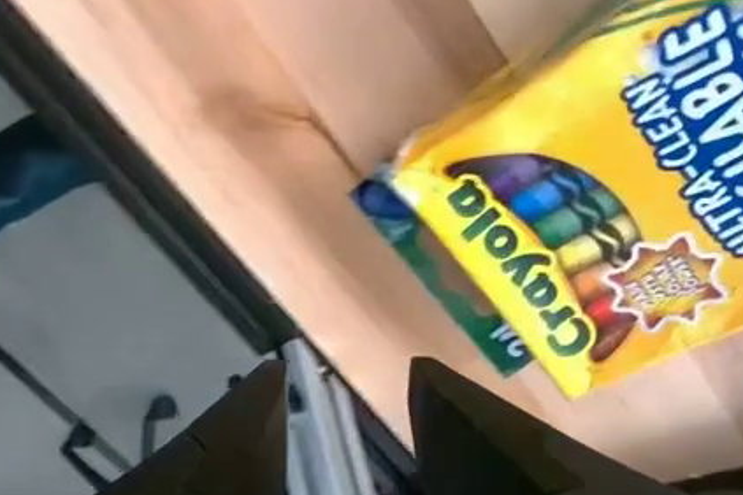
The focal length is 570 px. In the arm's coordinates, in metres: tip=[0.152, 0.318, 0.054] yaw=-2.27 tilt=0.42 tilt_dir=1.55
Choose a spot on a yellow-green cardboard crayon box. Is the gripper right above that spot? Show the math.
Yellow-green cardboard crayon box: pixel (642, 195)
Where the gripper would land: (406, 241)
Gap right in the picture ≈ 0.048 m
Gap up in the picture ≈ 0.026 m
Picture right, in the arm's axes = (cos(yaw), sin(yaw)) = (cos(-2.27), sin(-2.27)) = (-0.644, -0.765)
Picture up, in the arm's axes = (-sin(yaw), cos(yaw)) = (0.765, -0.644)
Move = gap right × picture right + gap up × picture up = 0.048 × (-0.644, -0.765) + 0.026 × (0.765, -0.644) = (-0.011, -0.053) m
New position = tip + move = (0.152, 0.318) + (-0.011, -0.053) = (0.141, 0.265) m
Distance to move = √((-0.011)² + (-0.053)²) = 0.054 m
Lined up (within 0.02 m)? 0.054 ≥ 0.02, so no
